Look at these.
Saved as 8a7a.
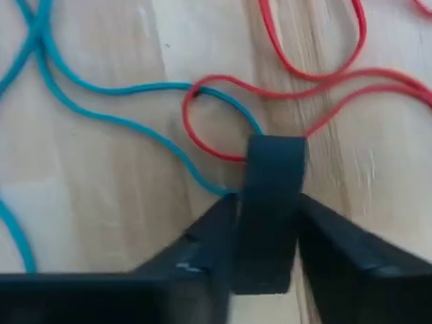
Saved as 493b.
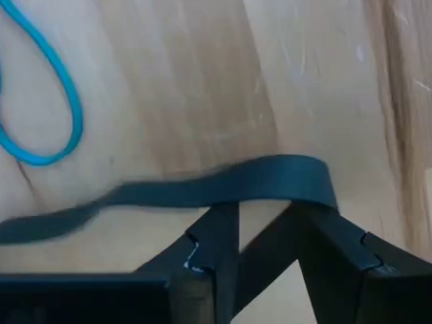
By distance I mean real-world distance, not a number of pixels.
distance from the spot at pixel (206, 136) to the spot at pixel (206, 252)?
4.6 cm
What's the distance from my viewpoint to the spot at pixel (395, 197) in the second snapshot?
9.9 cm
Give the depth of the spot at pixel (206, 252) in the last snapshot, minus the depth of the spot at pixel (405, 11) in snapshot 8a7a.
-3.9 cm
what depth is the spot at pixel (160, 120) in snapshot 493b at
10.4 cm
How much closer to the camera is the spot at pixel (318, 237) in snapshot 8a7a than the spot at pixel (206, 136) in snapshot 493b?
2.3 cm
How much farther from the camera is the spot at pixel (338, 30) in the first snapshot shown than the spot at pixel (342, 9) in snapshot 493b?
2.2 cm
